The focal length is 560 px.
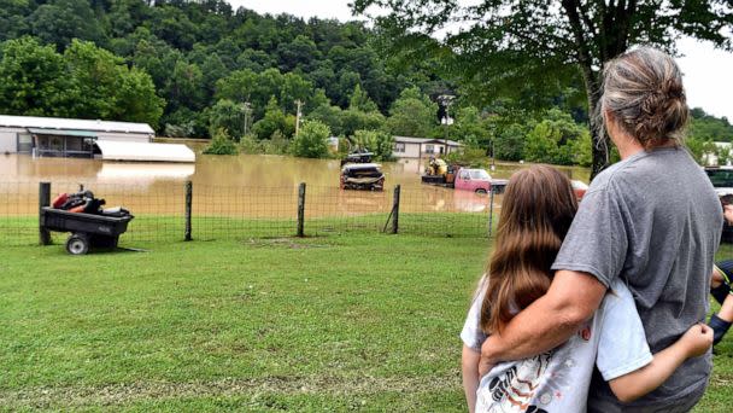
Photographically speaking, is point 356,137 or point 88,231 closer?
point 88,231

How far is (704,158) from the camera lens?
42906 millimetres

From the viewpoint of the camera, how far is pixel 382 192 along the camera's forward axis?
87.9 ft

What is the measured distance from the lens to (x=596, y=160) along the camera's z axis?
7969 mm

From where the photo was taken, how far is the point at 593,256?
130 cm

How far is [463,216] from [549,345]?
49.2 feet

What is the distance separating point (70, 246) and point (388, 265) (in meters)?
4.78

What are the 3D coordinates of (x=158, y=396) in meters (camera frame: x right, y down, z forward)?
(-1.18, 1.08, 3.19)

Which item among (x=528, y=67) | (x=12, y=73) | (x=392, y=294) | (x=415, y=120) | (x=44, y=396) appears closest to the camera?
(x=44, y=396)

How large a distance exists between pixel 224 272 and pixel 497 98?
6.22 metres

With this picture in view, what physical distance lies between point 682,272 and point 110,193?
72.7 ft

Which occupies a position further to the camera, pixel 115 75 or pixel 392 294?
pixel 115 75

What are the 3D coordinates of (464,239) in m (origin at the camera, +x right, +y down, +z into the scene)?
(1.91, 0.64, 10.90)

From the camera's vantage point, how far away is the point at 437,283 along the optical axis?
20.3 ft

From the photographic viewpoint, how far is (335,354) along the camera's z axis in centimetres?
389

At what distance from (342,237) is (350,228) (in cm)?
147

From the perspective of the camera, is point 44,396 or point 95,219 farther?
point 95,219

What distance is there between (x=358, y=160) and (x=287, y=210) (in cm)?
2390

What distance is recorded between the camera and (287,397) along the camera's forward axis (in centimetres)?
321

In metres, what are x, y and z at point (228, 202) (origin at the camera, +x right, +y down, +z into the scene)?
(-4.76, -0.15, 19.34)

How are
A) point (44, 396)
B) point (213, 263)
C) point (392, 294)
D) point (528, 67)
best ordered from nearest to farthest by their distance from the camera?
point (44, 396), point (392, 294), point (213, 263), point (528, 67)

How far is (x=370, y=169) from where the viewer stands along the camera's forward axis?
2708 centimetres

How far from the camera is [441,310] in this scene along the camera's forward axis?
5047 mm
